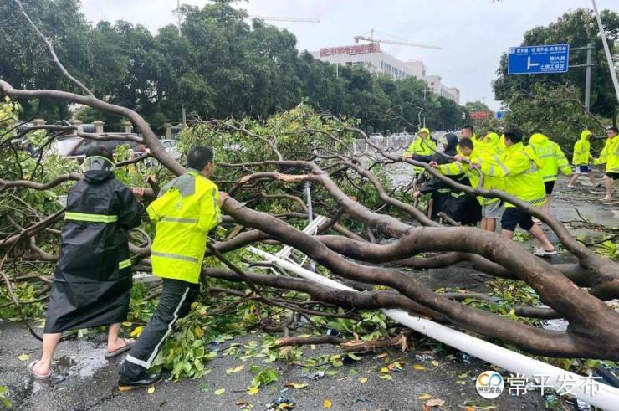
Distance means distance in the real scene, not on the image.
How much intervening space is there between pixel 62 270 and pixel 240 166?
3.06 meters

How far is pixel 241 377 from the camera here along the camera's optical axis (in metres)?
2.77

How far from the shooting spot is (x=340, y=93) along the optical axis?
150ft

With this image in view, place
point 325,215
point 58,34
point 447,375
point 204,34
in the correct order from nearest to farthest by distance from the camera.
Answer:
point 447,375 → point 325,215 → point 58,34 → point 204,34

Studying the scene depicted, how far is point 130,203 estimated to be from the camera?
9.84ft

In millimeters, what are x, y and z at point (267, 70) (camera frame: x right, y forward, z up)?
(-2901, 32500, 9248)

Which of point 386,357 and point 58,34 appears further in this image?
point 58,34

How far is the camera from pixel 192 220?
8.79ft

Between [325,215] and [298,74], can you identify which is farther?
[298,74]

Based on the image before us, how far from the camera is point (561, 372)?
2.08m

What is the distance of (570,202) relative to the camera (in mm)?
9781

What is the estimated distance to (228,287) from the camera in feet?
12.9

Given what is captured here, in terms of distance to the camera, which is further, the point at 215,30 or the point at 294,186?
the point at 215,30

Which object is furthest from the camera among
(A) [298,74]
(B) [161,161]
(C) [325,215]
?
(A) [298,74]

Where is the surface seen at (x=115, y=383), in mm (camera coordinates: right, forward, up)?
(-1146, 2789, -1050)

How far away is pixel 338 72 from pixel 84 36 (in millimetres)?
32530

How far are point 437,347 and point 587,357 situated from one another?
3.17 feet

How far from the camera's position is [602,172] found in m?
17.2

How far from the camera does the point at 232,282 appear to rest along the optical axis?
3.87m

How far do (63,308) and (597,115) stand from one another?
93.6 ft

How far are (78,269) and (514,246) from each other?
2.47 metres

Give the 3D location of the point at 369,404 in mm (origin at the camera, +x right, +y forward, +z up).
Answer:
(306, 2420, -1018)

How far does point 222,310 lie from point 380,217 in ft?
4.60
